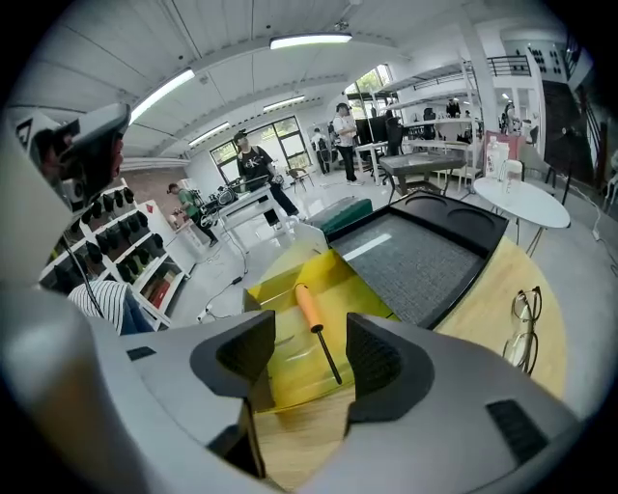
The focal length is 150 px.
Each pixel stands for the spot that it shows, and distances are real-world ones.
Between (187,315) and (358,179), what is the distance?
4.12 metres

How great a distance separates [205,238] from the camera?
3.58 meters

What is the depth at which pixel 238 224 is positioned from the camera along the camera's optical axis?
1545mm

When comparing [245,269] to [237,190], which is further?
[245,269]

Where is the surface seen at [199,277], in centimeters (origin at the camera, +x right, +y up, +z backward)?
(-189.9, -59.7, -214.2)

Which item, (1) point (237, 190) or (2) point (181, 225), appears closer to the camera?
(1) point (237, 190)

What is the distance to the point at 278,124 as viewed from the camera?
14.425 feet

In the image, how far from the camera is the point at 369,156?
3.16 meters

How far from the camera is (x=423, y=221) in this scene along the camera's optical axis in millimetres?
207

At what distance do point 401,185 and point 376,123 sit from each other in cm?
198.6

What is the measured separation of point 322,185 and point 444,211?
402.6cm

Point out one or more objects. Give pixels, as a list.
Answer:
- open yellow container (301, 372)

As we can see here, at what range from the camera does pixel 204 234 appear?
3604mm

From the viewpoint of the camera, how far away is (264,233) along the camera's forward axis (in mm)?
2595

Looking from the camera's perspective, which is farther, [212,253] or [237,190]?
[212,253]

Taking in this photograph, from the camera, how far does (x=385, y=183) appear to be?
256.5cm

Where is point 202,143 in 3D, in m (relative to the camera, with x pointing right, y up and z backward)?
(-3.845, 3.571, -3.939)

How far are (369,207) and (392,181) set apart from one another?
59.54 inches
